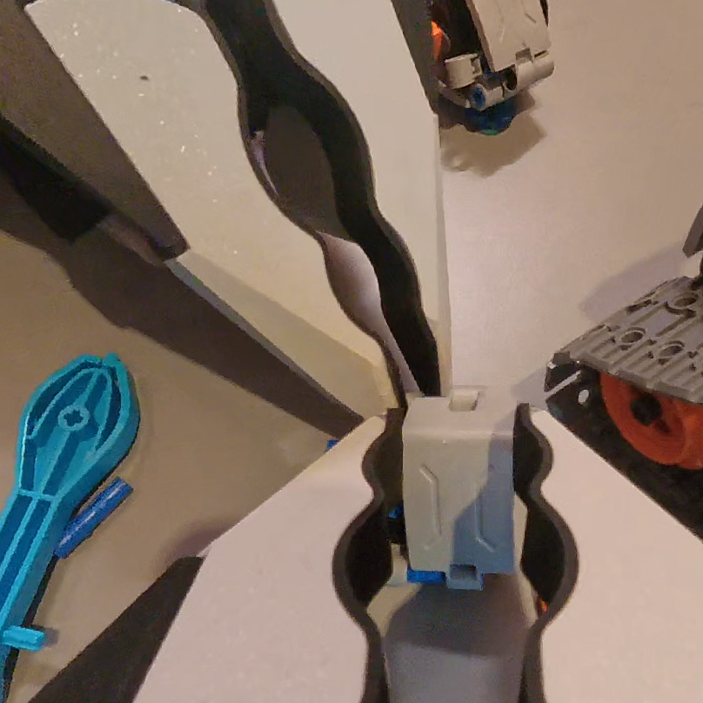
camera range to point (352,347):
15 centimetres
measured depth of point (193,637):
8 centimetres
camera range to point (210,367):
21 centimetres
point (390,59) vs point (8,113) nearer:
point (8,113)
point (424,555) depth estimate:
15 centimetres
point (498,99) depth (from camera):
23 centimetres
